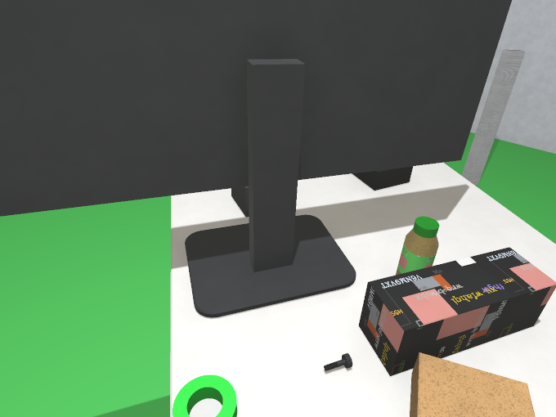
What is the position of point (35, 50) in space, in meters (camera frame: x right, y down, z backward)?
(-0.208, -0.136, -0.323)

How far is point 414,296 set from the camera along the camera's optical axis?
1.264 ft

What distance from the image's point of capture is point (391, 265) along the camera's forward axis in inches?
21.07

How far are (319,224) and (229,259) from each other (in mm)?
162

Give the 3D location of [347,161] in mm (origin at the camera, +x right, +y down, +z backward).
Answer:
(93, -62, -482)

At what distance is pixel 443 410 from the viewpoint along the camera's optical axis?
32.2 cm

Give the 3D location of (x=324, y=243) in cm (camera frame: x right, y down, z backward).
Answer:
(7.1, 5.3, -55.9)

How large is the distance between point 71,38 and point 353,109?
0.978ft

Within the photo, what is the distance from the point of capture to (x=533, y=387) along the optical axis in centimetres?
37.9

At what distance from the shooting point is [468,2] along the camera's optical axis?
41.2 centimetres

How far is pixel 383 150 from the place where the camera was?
49.0cm

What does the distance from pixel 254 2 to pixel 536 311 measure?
0.467m

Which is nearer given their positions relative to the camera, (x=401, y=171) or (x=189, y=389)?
(x=189, y=389)

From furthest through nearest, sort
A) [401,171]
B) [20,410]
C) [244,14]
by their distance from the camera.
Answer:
1. [20,410]
2. [401,171]
3. [244,14]

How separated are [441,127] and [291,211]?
244mm

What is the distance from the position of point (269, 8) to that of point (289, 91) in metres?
0.081

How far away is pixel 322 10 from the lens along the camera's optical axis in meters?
0.371

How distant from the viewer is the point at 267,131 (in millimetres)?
397

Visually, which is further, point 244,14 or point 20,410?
point 20,410

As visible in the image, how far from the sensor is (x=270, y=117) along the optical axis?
1.276 feet

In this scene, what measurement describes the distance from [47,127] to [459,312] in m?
0.442

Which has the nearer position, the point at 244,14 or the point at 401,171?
the point at 244,14

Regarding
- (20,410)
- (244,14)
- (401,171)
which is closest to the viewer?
(244,14)
